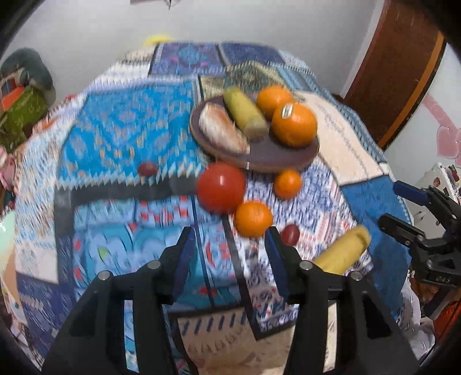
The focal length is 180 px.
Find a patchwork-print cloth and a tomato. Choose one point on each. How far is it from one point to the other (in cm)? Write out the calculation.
Patchwork-print cloth: at (88, 215), depth ≈ 14.7 cm
Tomato: at (221, 185), depth ≈ 15.8 cm
Difference across the image ≈ 15.3 cm
Depth difference = 15.8 − 14.7 = 1.1 cm
Straight-line distance = √(difference across the image² + depth difference²) = √(15.3² + 1.1²) = 15.3 cm
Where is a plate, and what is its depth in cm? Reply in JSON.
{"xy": [268, 156], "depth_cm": 22.5}
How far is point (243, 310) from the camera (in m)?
0.126
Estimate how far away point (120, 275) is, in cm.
6.4
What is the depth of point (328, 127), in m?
0.308
